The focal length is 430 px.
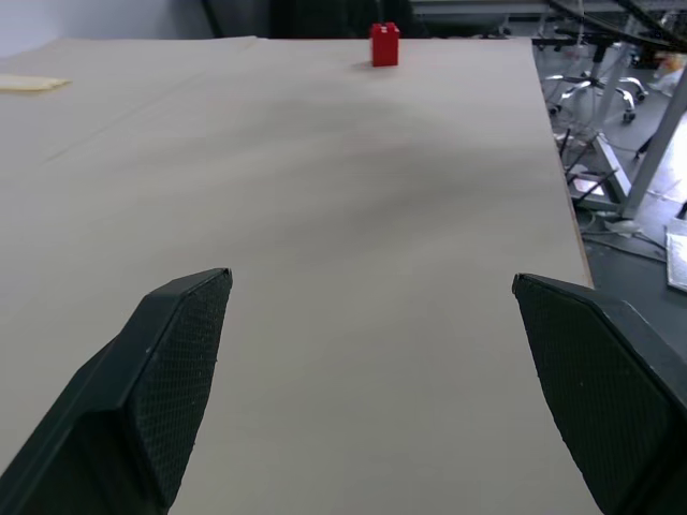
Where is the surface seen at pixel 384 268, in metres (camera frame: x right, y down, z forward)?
(0.021, 0.005, 0.222)

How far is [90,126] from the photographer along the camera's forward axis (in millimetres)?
448

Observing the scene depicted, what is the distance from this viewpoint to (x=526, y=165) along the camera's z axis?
1.012 feet

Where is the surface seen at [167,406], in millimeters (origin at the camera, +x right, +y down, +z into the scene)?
(-27, 23, 66)

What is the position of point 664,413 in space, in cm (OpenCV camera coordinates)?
(4.4, 2.1, 5.7)

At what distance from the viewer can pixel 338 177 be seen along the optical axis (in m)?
0.307

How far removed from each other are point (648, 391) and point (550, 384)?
0.026 metres

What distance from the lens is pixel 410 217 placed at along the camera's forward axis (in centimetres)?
26.0

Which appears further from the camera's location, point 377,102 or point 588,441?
point 377,102

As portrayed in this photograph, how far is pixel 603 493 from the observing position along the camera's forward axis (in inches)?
2.65

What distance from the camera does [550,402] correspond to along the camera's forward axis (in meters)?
0.085

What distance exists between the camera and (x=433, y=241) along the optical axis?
0.239 metres

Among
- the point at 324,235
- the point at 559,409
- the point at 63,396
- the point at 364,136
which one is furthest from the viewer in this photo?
the point at 364,136

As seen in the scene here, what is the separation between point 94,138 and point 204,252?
0.265 meters

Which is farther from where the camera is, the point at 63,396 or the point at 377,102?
the point at 377,102

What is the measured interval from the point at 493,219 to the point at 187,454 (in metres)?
0.225

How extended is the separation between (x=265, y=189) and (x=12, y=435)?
0.653ft

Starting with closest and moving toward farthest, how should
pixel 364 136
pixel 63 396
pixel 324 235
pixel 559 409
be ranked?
pixel 63 396
pixel 559 409
pixel 324 235
pixel 364 136

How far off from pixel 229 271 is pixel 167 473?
0.158 feet

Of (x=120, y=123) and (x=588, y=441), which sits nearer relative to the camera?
(x=588, y=441)

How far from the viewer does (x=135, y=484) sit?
62mm

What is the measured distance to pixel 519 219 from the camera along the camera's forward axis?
0.835 feet
